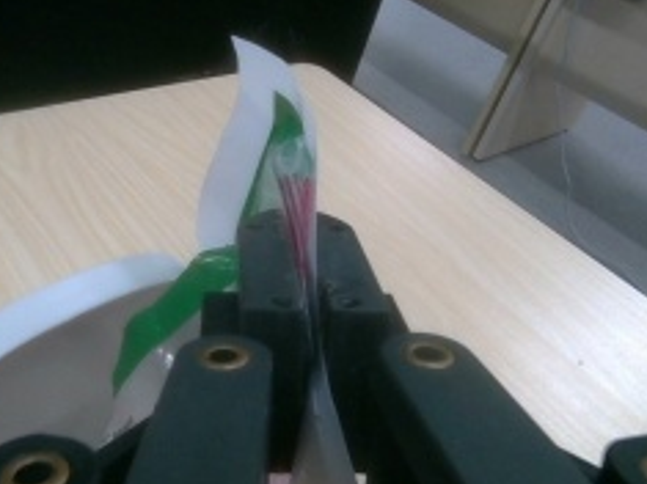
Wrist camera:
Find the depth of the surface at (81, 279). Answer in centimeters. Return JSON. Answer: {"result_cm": 12.8}
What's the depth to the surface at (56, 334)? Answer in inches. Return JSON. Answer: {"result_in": 4.8}
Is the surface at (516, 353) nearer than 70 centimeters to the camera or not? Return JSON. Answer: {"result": true}
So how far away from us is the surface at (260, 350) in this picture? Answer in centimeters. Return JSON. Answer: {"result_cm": 7.1}
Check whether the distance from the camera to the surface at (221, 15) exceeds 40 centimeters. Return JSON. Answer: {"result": true}
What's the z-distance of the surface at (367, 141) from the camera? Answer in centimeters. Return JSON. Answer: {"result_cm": 57.5}
